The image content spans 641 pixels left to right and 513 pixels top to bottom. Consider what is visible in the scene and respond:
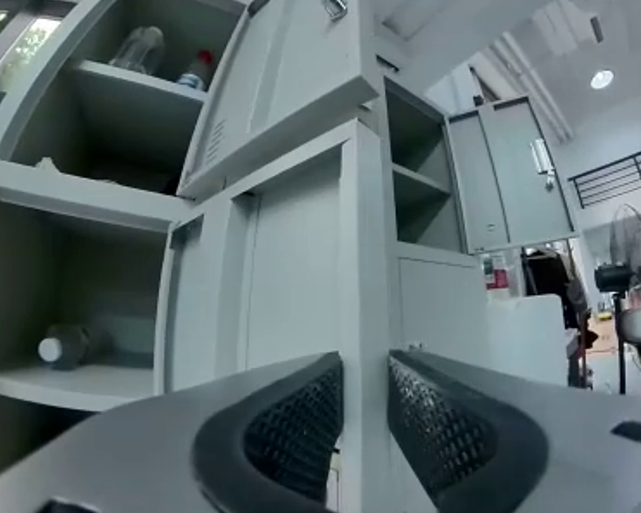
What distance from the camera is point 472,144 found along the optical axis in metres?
0.591

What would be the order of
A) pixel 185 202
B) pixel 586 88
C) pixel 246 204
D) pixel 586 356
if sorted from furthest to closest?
pixel 586 88 > pixel 586 356 > pixel 185 202 > pixel 246 204

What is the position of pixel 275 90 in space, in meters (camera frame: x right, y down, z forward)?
(-0.046, -0.154, 0.217)

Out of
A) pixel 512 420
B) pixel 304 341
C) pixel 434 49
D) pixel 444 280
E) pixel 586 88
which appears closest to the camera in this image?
pixel 512 420

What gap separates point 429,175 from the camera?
73.7 centimetres

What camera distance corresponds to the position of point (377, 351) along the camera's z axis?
0.364 feet

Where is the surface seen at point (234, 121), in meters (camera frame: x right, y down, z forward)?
(-0.098, -0.145, 0.262)

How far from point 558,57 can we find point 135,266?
5.936m

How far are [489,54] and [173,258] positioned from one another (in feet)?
15.525

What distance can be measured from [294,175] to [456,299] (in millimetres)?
483

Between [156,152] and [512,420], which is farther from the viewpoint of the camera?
[156,152]

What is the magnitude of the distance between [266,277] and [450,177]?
2.244ft

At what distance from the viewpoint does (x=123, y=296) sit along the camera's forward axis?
1.763 feet

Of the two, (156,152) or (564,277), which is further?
(564,277)

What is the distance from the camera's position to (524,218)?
0.491 m

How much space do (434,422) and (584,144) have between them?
7.357 metres

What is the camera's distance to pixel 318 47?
0.190 m

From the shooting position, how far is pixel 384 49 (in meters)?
1.222

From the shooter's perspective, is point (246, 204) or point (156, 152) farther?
point (156, 152)

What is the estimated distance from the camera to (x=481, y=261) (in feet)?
1.894

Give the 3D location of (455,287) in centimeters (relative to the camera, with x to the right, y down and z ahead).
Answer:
(28.1, 7.1, 50.5)

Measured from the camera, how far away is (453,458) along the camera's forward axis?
0.068 m

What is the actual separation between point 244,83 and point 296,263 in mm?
259
